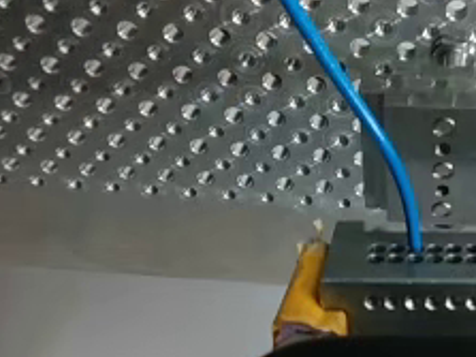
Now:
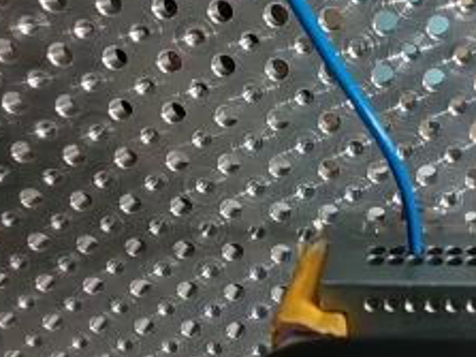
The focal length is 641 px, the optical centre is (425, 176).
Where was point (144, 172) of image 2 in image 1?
[182, 3]
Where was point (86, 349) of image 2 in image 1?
[149, 164]
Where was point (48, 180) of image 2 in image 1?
[94, 10]
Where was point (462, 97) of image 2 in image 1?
out of view
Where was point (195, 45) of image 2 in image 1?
out of view
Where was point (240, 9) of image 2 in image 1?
out of view
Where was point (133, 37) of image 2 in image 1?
out of view
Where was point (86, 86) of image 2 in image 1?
out of view
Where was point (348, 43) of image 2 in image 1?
out of view
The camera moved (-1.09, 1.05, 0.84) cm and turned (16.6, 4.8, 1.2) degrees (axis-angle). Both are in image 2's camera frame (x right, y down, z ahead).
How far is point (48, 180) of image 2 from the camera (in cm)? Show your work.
Same point in image 1: (94, 10)
Lens distortion: small
Corrected for the turn = (94, 10) rotated by (-16.6, -4.8, -1.2) degrees = (33, 204)
Parallax in y = 204 - 180 = 24 px
Pixels from centre = 204 - 176 = 28 px
Depth = (focal length × move down - pixels from centre × move ahead) / parallax = (641 × 1.05 - 28 × 0.84) / 24 = (673.05 - 23.52) / 24 = 649.53 / 24 = 27.1 cm
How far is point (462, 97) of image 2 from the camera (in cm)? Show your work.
Same point in image 1: out of view, so can't triangulate
Depth ≈ 25.3 cm
